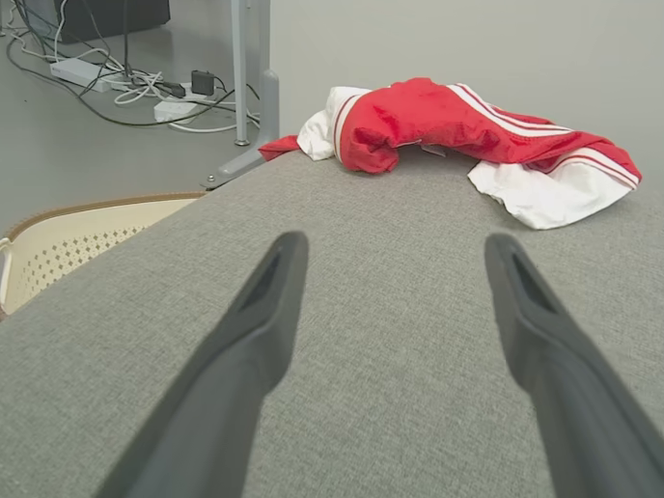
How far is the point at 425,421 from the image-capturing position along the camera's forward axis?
0.726ft

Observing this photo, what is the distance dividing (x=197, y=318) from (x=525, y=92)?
66.8cm

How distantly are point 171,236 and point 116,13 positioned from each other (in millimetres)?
1995

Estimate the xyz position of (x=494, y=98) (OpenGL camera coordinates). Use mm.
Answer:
(277, 258, -766)

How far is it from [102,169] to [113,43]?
978 mm

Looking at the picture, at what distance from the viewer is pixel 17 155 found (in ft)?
4.599

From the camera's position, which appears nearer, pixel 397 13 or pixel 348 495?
pixel 348 495

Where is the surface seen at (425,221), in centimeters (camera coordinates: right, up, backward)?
(6.9, 2.0, -34.5)

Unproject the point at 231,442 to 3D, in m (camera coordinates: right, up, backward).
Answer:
(-0.014, -0.028, -0.073)

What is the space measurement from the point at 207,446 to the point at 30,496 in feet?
0.622

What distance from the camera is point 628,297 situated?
0.276 metres

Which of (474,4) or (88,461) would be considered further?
(474,4)

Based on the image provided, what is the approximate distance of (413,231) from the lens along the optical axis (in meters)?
0.335

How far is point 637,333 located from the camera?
0.253 m

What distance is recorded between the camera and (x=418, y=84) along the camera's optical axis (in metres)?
0.455

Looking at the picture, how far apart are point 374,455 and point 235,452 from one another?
0.155 m

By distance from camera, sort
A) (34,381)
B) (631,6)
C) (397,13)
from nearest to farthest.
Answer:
1. (34,381)
2. (631,6)
3. (397,13)

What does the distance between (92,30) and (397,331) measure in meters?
2.130

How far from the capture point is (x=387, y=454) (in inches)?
8.33

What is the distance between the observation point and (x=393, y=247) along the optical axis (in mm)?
320

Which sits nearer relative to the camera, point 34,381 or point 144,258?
point 34,381

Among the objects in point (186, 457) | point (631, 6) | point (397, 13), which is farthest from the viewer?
point (397, 13)

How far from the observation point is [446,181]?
401mm
